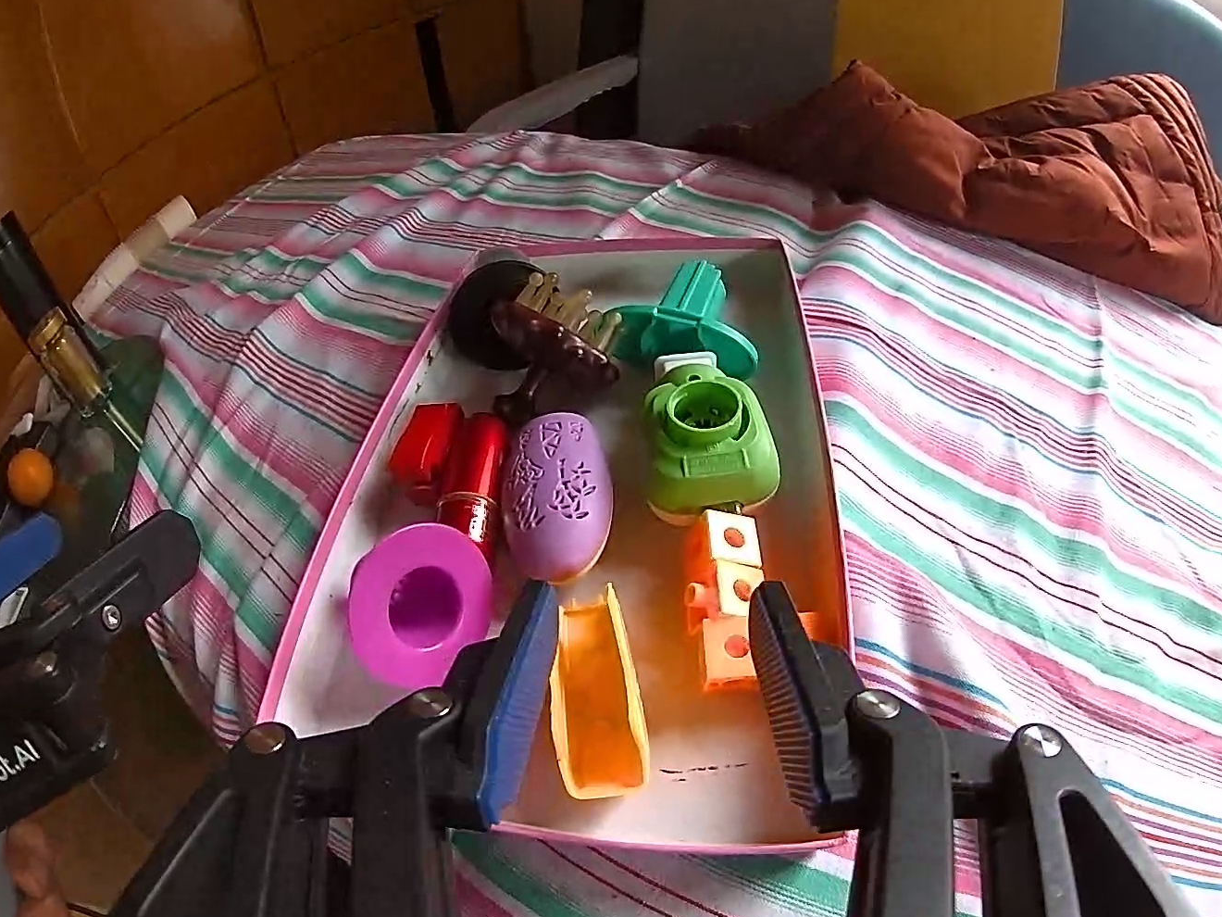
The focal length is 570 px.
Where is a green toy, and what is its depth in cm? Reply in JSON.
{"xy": [713, 454], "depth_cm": 19.6}
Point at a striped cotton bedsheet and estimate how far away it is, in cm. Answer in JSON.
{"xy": [1125, 521], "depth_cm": 20.8}
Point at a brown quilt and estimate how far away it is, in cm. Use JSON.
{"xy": [1099, 179], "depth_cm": 32.3}
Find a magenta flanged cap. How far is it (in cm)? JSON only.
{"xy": [420, 592], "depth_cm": 18.1}
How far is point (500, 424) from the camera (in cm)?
23.7
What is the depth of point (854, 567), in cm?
18.8
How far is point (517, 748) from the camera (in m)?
0.08
